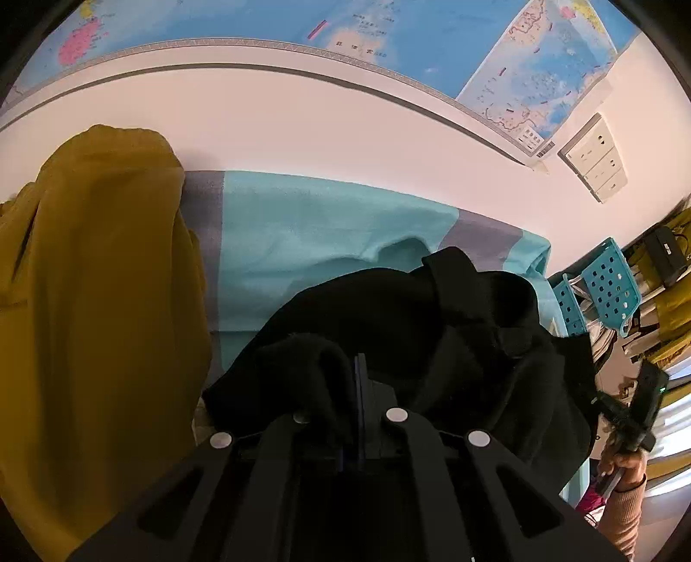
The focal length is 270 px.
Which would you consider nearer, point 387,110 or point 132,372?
point 132,372

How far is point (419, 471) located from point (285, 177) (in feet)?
0.709

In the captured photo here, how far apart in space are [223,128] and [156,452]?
19.1cm

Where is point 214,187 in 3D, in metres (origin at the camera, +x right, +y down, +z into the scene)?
(-0.104, -0.086, 0.180)

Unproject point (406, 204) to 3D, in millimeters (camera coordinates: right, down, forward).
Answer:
(62, -93, 257)

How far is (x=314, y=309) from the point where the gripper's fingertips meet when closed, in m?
0.060

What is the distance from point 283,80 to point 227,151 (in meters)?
0.070

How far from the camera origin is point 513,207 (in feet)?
0.998

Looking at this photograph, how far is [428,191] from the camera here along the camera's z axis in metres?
0.256

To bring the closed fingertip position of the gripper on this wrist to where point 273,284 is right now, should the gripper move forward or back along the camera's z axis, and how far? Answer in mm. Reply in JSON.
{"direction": "forward", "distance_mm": 82}

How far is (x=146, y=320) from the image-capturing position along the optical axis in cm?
7.5

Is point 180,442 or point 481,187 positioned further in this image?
point 481,187

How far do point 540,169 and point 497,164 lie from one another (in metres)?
0.080

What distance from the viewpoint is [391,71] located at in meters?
0.129

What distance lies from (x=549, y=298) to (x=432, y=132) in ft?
1.292

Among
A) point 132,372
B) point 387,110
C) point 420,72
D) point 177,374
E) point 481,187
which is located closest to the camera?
point 132,372

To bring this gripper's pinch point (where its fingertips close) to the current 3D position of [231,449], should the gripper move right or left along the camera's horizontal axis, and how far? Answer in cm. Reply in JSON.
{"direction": "left", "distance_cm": 3.6}

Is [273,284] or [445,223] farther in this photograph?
[445,223]

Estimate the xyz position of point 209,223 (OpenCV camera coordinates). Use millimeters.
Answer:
(-116, -61, 198)

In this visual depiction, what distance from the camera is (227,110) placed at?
5.21 inches

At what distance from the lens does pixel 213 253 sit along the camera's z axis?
0.669 ft

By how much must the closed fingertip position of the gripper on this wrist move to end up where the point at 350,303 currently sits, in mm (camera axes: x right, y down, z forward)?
(3, -29, 69)

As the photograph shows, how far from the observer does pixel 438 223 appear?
0.288 metres

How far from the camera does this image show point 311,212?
227 millimetres

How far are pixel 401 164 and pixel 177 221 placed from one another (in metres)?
0.192

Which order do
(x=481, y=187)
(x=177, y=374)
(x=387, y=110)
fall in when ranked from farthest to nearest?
(x=481, y=187), (x=387, y=110), (x=177, y=374)

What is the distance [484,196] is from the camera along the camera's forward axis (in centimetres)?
27.6
